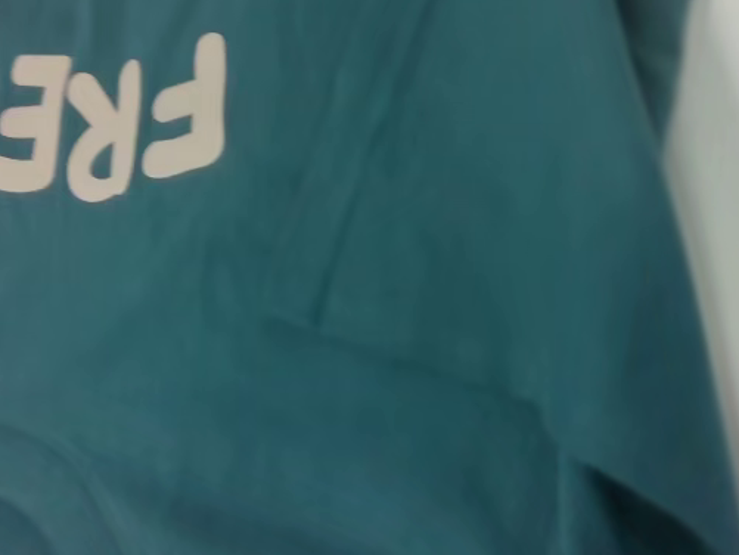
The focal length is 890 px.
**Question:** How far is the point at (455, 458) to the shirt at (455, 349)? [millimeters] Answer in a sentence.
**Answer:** The actual distance between the point at (455, 458) and the shirt at (455, 349) is close to 29 mm.

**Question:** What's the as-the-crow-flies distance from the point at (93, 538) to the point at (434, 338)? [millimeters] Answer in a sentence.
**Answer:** The direct distance between the point at (93, 538) and the point at (434, 338) works out to 131 mm.

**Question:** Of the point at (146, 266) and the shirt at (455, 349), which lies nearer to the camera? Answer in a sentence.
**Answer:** Out of the point at (146, 266) and the shirt at (455, 349), closest to the camera is the shirt at (455, 349).

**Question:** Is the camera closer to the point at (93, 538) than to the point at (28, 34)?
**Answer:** Yes

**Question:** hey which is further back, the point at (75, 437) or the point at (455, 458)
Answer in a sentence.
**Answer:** Ranking the point at (75, 437) and the point at (455, 458) by depth, the farther comes out as the point at (75, 437).

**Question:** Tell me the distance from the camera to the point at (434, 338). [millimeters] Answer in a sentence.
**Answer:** The point at (434, 338) appears at a camera distance of 245 mm.

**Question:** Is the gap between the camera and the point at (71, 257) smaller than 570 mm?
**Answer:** Yes

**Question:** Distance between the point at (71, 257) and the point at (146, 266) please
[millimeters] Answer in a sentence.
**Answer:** The estimated distance from the point at (146, 266) to the point at (71, 257) is 36 mm.

